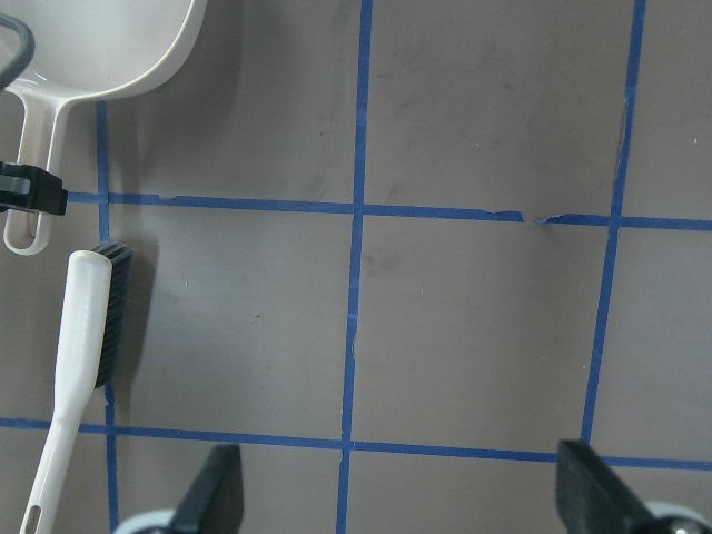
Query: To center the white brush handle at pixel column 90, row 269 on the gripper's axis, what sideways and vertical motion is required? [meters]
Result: 0.24 to the left; 0.03 up
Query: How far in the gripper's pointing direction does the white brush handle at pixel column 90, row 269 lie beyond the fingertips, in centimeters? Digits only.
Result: 29
